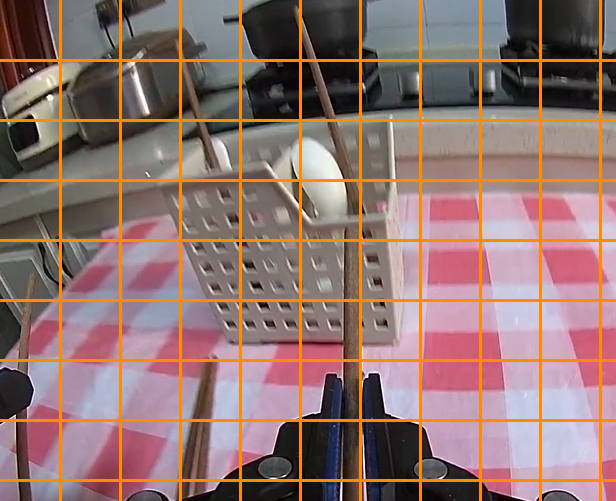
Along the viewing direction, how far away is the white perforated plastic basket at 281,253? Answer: By my estimate, the white perforated plastic basket at 281,253 is 26.8 centimetres from the camera.
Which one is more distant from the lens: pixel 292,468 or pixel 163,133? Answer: Comparing pixel 292,468 with pixel 163,133, the object at greater depth is pixel 163,133.
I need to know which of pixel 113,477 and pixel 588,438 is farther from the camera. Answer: As for pixel 113,477 and pixel 588,438, the farther away is pixel 113,477.
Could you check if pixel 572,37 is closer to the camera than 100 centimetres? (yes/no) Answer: yes
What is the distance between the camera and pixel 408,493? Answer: Measured from the camera, pixel 408,493 is 7.0 centimetres away.
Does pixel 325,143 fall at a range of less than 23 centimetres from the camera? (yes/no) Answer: no
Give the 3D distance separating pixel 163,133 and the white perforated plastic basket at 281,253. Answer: Pixel 163,133 and the white perforated plastic basket at 281,253 are 58.3 centimetres apart.
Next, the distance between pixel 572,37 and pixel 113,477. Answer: Going straight from pixel 572,37 to pixel 113,477 covers 80.4 centimetres.
